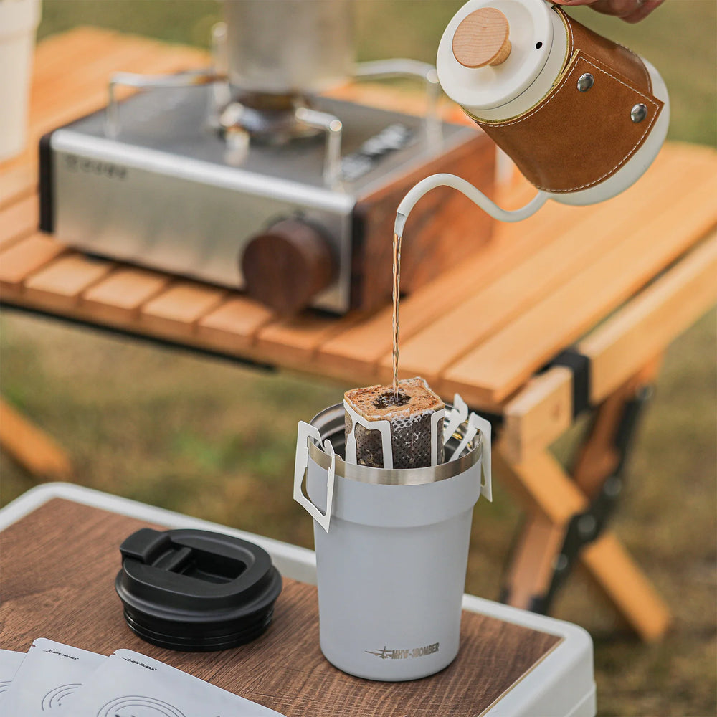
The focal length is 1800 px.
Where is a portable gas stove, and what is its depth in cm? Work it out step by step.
Location: (262, 186)
Edge pixels: (40, 171), (488, 221)
Span in pixels = sqrt((488 - 40)^2 + (221 - 171)^2) = 451 px
True span: about 34.8 cm
Depth = focal length * true span / span in pixels = 1800 * 34.8 / 451 = 138.9 cm
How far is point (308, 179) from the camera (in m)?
1.34
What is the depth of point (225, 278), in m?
1.38
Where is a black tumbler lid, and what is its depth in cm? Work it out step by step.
Location: (196, 588)
Edge pixels: (117, 578), (275, 599)
Span in pixels = sqrt((275 - 117)^2 + (599 - 578)^2) = 159 px
True span: about 8.6 cm
Depth = focal length * true span / span in pixels = 1800 * 8.6 / 159 = 97.4 cm
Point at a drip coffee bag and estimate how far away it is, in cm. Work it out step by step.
Location: (394, 426)
Edge pixels: (345, 425), (442, 426)
Span in pixels = sqrt((442 - 345)^2 + (426 - 425)^2) = 97 px
True span: about 4.9 cm
Depth = focal length * true span / span in pixels = 1800 * 4.9 / 97 = 90.9 cm
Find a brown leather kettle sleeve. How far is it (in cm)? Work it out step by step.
Location: (581, 117)
Edge pixels: (527, 178), (636, 55)
Span in pixels = sqrt((636 - 527)^2 + (178 - 55)^2) = 164 px
True span: about 8.5 cm
Depth = focal length * true span / span in pixels = 1800 * 8.5 / 164 = 93.3 cm
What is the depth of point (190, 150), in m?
1.39
